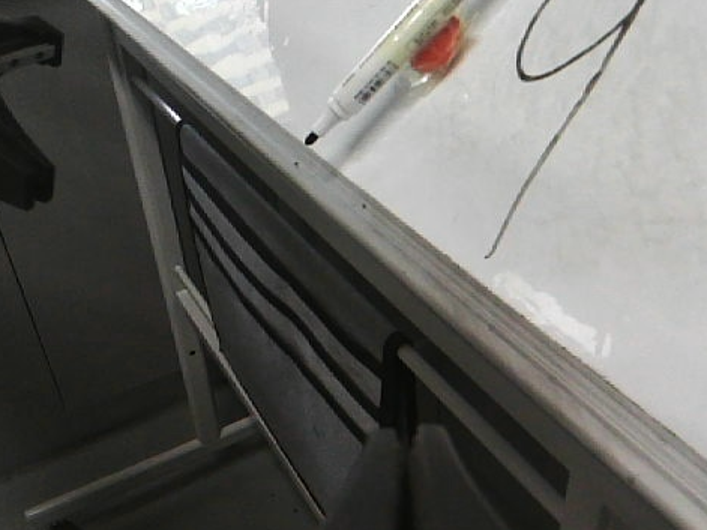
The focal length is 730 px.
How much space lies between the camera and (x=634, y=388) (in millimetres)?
228

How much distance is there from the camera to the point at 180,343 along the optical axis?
115.3 centimetres

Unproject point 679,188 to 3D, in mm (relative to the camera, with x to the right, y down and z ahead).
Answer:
(108, -25, 239)

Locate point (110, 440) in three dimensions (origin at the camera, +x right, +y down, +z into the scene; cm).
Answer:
(-45.5, 33.1, 141.8)

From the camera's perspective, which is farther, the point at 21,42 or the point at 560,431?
the point at 21,42

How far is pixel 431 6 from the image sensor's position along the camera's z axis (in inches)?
12.83

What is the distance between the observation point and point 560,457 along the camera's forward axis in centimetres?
25.3

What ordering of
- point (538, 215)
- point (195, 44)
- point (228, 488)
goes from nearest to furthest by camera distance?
1. point (538, 215)
2. point (195, 44)
3. point (228, 488)

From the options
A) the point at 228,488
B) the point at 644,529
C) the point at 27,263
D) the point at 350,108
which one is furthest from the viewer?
the point at 228,488

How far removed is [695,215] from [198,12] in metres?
0.420

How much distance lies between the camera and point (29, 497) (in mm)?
1350

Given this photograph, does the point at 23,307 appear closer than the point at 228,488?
Yes

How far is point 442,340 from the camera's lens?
0.298 meters

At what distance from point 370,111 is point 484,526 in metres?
0.304

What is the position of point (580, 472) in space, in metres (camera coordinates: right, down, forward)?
(0.077, 0.071, 0.245)

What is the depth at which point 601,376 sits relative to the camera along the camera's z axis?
0.237 m

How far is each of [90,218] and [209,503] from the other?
52.8 centimetres

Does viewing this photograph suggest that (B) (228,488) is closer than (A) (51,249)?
No

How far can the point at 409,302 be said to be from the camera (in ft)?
1.025

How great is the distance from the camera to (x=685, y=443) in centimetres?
21.2

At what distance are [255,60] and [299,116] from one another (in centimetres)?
7.7

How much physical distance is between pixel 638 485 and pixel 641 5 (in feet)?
0.576

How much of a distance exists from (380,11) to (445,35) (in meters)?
0.066
